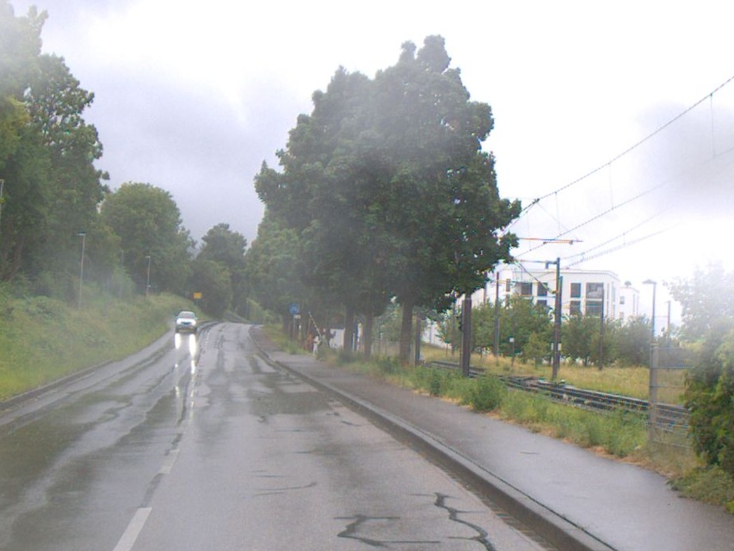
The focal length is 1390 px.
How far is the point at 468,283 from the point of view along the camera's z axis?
43.4 meters

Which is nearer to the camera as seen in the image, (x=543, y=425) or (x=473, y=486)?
(x=473, y=486)

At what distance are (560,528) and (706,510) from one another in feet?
4.73

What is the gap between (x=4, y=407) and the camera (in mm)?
24969

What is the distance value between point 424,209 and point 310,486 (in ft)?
94.7

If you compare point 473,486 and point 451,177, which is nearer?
point 473,486

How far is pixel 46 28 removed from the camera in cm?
4774

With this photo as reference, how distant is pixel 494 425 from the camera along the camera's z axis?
21.7 m

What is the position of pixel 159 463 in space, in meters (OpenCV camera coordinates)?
(-2.40, 2.07, 15.90)

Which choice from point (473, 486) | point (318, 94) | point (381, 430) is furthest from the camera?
point (318, 94)

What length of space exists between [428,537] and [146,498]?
11.1 ft

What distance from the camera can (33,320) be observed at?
2054 inches

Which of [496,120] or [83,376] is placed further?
[496,120]

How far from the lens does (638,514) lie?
35.7ft

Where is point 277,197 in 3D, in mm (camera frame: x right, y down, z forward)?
(-4195, -3458, 65126)

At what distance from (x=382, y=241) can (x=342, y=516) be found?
31248 millimetres

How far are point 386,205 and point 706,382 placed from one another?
1328 inches

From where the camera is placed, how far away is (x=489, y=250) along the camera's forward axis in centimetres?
4340

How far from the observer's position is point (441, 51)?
4447 centimetres

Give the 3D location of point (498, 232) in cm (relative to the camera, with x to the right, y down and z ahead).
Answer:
(414, -129, 4418)

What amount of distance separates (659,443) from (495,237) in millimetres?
28231

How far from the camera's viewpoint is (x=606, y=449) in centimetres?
1692

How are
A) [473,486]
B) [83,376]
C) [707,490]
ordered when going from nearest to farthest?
[707,490] < [473,486] < [83,376]
